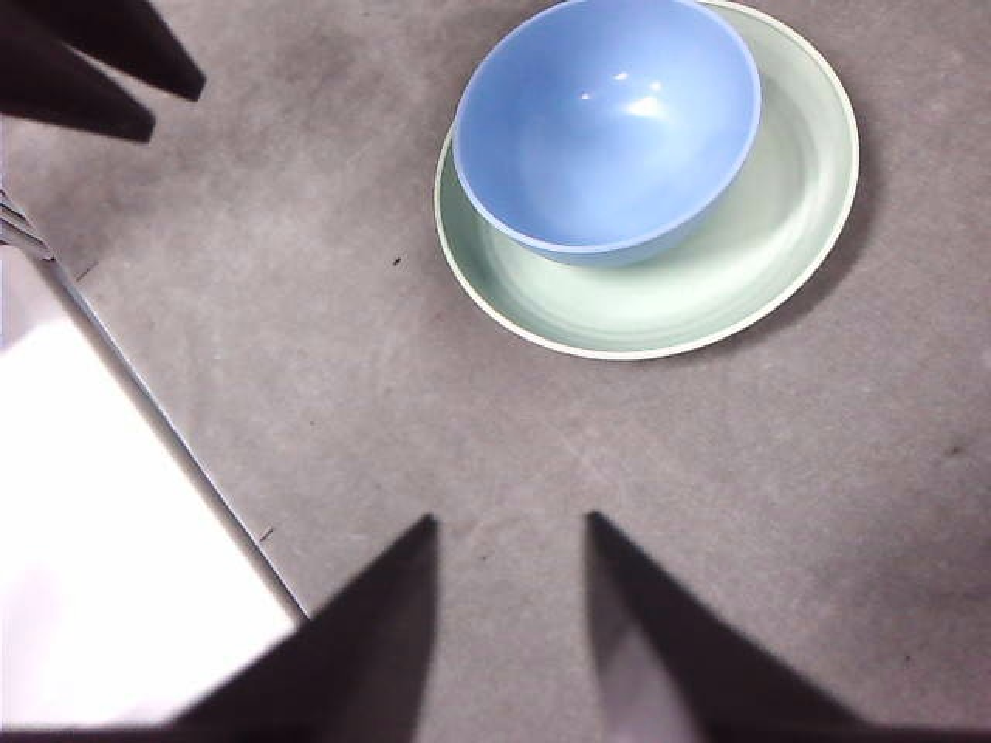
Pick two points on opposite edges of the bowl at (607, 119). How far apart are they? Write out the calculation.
Actual size: about 13.5 cm
Edges: (454, 132), (754, 132)
Size in pixels = 754 - 454 = 300 px
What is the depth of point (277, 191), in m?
0.426
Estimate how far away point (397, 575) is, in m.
0.097
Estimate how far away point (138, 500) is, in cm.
38.0
